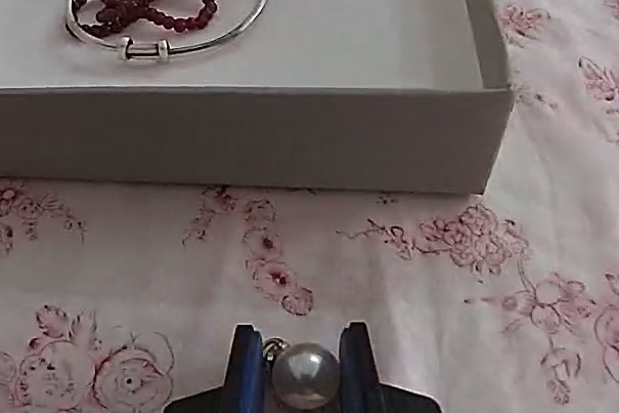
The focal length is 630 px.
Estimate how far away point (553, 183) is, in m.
0.16
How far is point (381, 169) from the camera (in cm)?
14.6
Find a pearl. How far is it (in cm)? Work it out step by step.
Location: (306, 378)
Opposite edges: (305, 342), (305, 411)
Size in pixels = 411 - 342 = 69 px
Actual size ≈ 1.4 cm
Distance = focal length × actual size / size in pixels = 630 × 1.4 / 69 = 12.8 cm
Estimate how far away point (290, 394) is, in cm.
11.9
